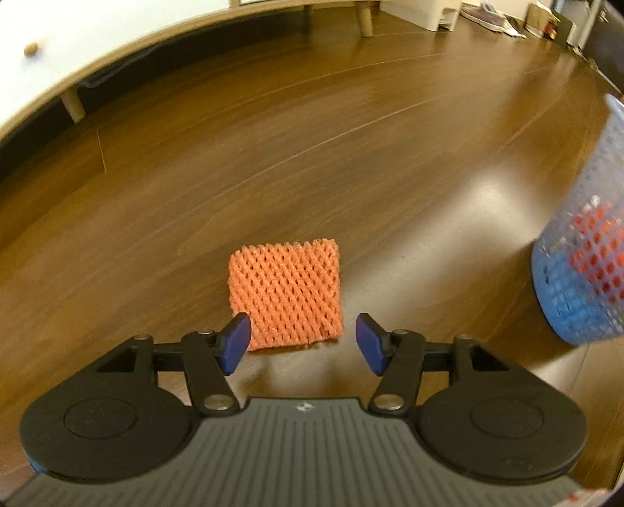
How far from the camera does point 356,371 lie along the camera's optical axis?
21.2 cm

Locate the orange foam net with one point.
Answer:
[287, 293]

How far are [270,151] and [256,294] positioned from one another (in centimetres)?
18.1

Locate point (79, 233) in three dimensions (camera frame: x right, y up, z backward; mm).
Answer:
(-261, 18, -267)

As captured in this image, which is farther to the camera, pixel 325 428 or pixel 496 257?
pixel 496 257

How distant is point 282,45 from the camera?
0.500m

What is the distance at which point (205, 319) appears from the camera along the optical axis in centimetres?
22.9

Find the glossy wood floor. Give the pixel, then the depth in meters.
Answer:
(312, 156), 0.324 meters

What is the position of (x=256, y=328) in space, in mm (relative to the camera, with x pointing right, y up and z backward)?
(-35, -60, -211)

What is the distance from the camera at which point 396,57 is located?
49.7cm

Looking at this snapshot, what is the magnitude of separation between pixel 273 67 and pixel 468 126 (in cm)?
34.5

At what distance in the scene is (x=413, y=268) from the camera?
0.257 m

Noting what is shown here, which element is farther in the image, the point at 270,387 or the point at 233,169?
the point at 233,169

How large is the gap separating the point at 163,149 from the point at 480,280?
39.9 cm

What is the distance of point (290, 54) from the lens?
474 mm

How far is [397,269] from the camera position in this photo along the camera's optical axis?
0.257 m

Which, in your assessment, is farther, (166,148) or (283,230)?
(166,148)

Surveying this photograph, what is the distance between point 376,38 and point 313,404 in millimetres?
754

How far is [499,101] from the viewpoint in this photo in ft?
1.478
